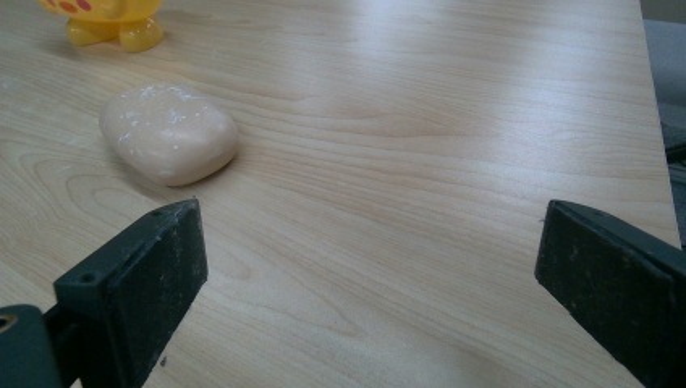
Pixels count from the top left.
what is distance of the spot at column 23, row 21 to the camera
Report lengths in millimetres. Around 387 millimetres.
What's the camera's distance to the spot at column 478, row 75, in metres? The depth is 0.246 metres.
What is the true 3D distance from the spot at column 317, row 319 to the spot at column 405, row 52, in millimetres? Close to 228 millimetres.
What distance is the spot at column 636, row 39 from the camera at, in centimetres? The spot at column 636, row 39 sits about 27.4 centimetres away.
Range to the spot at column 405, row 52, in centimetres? That's 28.0 centimetres.
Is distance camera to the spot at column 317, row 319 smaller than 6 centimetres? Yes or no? No
